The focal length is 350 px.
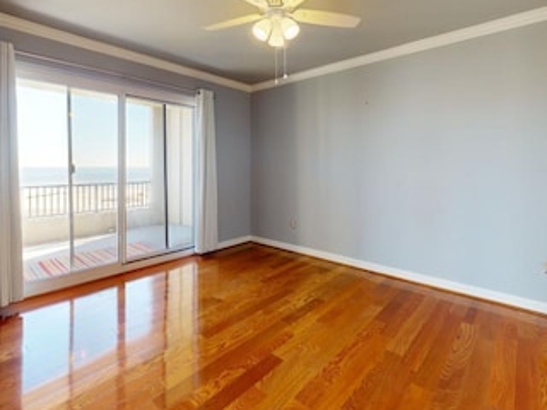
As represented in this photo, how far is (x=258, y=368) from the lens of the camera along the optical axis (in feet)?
7.55

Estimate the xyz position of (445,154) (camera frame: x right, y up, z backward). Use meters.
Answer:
(1.71, 0.54, -3.48)

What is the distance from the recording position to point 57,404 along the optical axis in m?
1.93

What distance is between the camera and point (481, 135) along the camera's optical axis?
3249 mm

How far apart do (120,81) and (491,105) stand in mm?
3796

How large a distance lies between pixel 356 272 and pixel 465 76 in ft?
7.73

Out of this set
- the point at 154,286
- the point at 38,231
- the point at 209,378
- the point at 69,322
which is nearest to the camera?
the point at 209,378

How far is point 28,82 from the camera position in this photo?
3.14 meters

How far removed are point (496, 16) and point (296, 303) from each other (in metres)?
3.06

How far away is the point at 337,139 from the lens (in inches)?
170

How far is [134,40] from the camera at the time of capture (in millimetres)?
3326

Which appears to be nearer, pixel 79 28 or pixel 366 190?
pixel 79 28

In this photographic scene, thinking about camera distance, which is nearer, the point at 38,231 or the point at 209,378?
the point at 209,378

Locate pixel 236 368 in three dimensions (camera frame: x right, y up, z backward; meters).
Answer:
(-0.24, -0.99, -2.29)

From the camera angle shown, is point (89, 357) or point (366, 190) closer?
point (89, 357)

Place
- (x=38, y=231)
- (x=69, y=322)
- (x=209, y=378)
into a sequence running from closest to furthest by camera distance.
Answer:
(x=209, y=378)
(x=69, y=322)
(x=38, y=231)

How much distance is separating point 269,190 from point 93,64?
9.34ft

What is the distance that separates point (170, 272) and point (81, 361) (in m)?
1.78

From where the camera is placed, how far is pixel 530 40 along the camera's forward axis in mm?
2885

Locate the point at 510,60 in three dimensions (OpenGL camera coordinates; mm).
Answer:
(2084, 1300, -3003)

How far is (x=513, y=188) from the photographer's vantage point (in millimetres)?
3151

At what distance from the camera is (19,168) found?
115 inches

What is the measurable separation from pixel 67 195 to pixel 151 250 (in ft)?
4.32
